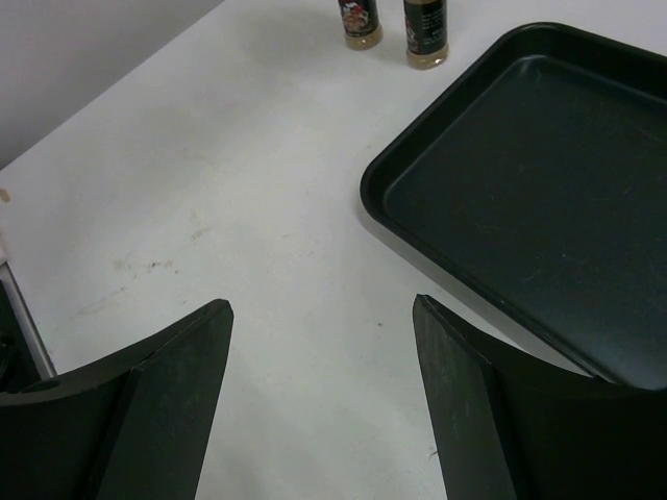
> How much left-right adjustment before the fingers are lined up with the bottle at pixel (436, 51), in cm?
10.1 cm to the right
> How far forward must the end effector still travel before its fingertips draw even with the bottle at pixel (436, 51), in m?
0.306 m
